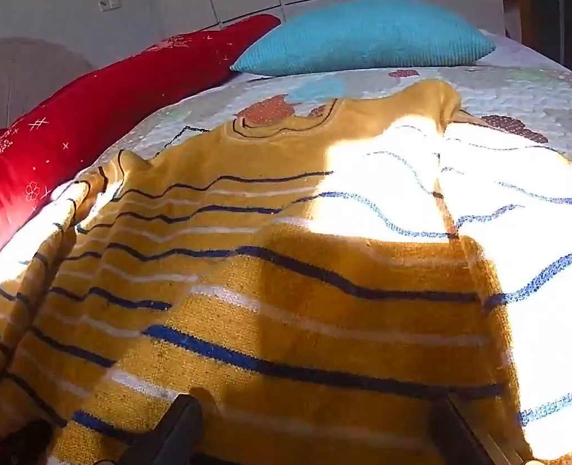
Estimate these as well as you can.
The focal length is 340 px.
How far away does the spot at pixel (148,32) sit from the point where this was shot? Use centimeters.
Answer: Estimated at 174.6 cm.
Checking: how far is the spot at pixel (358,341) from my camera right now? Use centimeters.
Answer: About 11.0 cm from the camera.
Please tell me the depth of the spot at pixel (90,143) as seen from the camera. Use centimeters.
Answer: I'd estimate 51.5 cm.
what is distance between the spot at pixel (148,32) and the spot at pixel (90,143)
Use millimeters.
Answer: That's roughly 1735 mm.
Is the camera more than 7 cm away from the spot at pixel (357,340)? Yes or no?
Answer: Yes
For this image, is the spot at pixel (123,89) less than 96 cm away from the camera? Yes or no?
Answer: Yes
